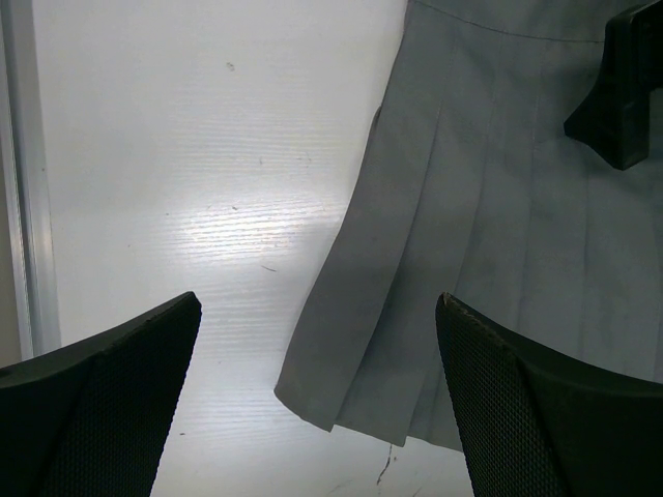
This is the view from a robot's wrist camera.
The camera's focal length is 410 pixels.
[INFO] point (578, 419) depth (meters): 0.062
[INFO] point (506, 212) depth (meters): 0.338
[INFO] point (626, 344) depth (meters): 0.336
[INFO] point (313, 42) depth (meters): 0.334
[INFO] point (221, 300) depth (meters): 0.337
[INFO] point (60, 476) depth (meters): 0.074
